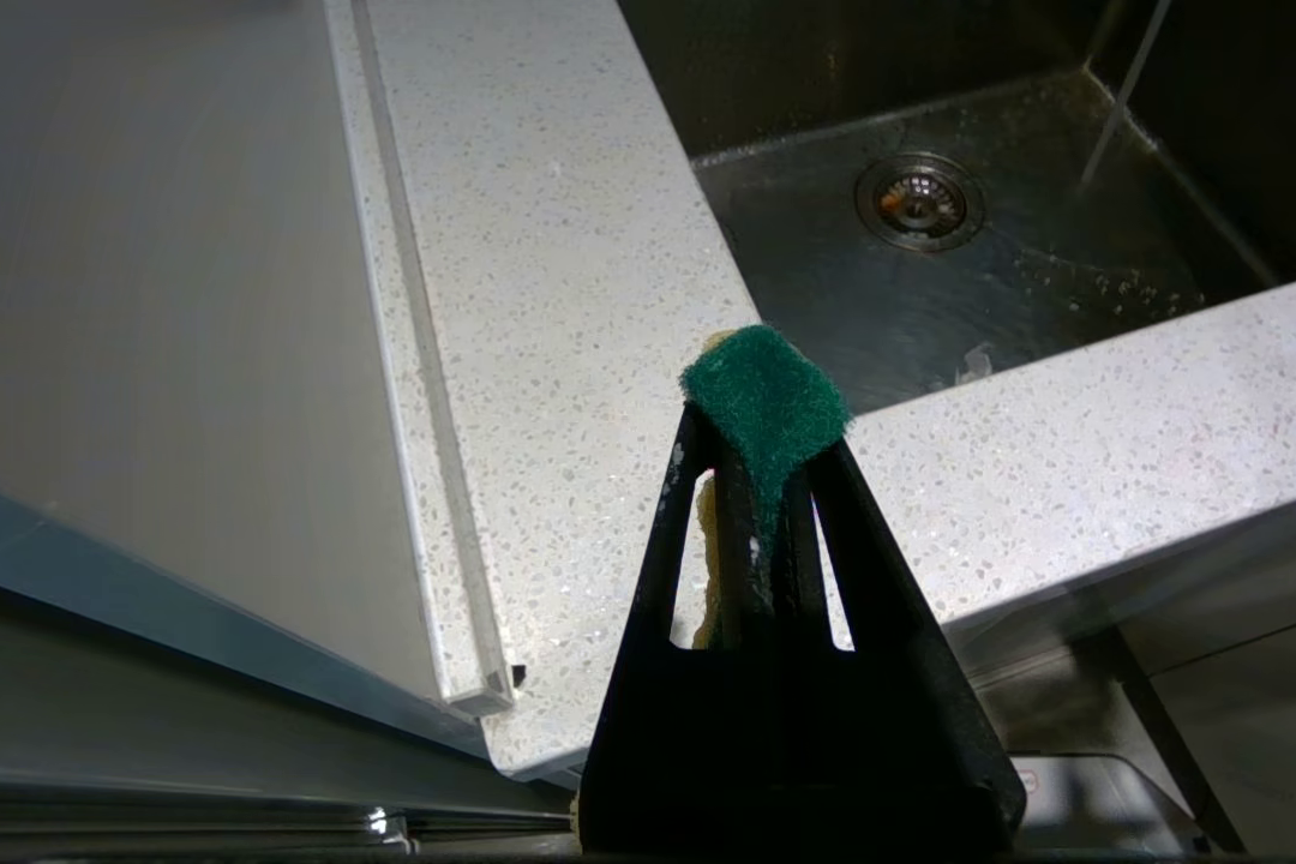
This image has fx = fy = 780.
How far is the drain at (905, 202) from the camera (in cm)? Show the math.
Physical size ≈ 11.6 cm
Opposite edges: (856, 202), (982, 202)
Size in pixels = 982 − 856 = 126 px
Distance = focal length × physical size / size in pixels = 780 × 11.6 / 126 = 71.8 cm
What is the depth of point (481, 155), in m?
0.444
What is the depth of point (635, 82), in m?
0.473
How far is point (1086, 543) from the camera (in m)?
0.319
